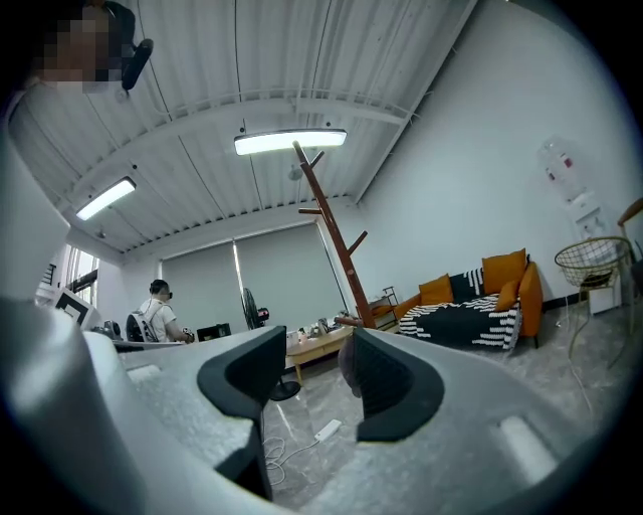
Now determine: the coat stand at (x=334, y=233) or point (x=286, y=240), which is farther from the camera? point (x=286, y=240)
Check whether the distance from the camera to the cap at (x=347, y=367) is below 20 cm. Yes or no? No
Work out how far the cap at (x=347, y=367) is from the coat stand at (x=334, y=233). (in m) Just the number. 0.40
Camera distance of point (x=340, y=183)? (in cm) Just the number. 276
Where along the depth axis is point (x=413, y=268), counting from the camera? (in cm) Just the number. 227
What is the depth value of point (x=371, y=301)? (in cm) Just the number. 240
